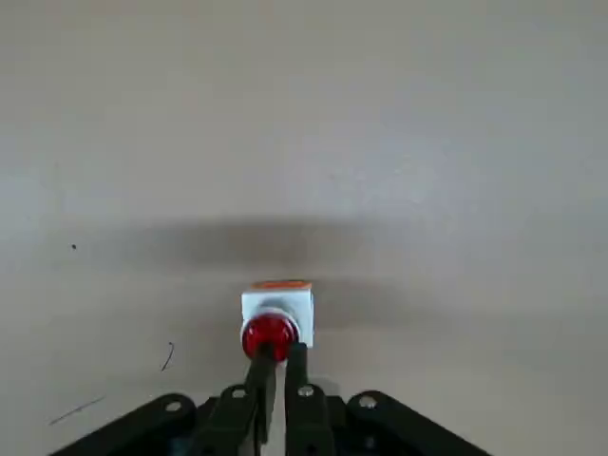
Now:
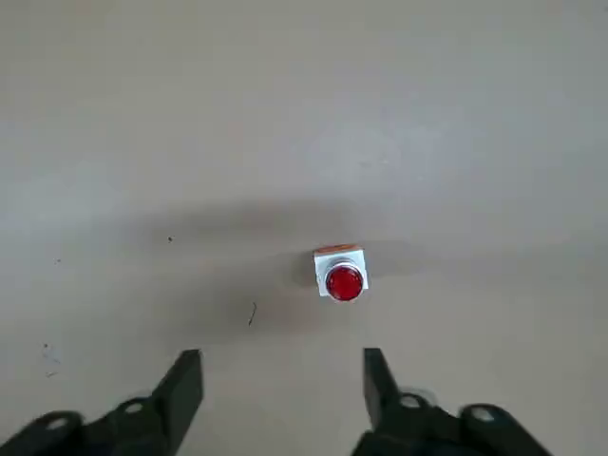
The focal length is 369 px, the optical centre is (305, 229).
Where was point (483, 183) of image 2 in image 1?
[490, 217]
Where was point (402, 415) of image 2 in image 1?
on the gripper
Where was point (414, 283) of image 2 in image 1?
[387, 342]
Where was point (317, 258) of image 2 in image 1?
[245, 297]
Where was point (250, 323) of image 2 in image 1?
[162, 371]
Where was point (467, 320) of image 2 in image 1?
[455, 401]
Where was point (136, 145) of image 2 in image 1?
[43, 122]
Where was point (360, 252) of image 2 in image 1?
[308, 293]
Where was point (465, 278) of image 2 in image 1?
[456, 343]
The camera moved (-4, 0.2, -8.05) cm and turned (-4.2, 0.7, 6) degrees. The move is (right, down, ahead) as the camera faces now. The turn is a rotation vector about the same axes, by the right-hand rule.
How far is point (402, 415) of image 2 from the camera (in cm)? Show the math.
Match in image 1: it moves with the camera, so can't triangulate
Depth: about 9.5 cm
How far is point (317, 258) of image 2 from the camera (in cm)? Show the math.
Match in image 1: (245, 297)
Lens distortion: small
With the camera's turn undone = (245, 297) rotated by (4.2, -0.7, -6) degrees = (247, 276)
Shift in x = 247 - 317 = -70 px
Pixels from centre = 247 - 305 = -58 px
Depth = (focal length * move right - pixels from centre * move ahead) / shift = (369 * (-4) - (-58) * (-8.05)) / (-70) = (-1476 - 466.9) / (-70) = -1942.9 / (-70) = 27.8 cm
